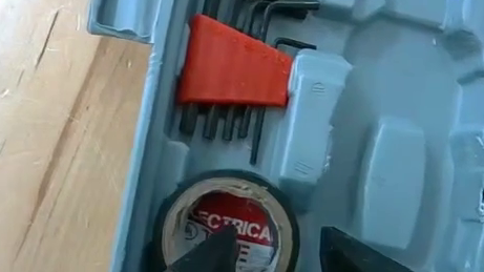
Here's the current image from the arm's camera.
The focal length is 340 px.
The sideways correction needed to align the end effector with the red-and-white label seen at [240, 212] is 11 mm left.
Measured sideways from the fingers, the position of the red holder seen at [234, 64] is 13 mm left.
The forward offset of the red holder seen at [234, 64] from the gripper's fingertips along the gripper's pointing direction is 15 mm.
On the wrist cam picture, the red holder seen at [234, 64] is away from where the fingers aim, vertically, by 53 mm up.
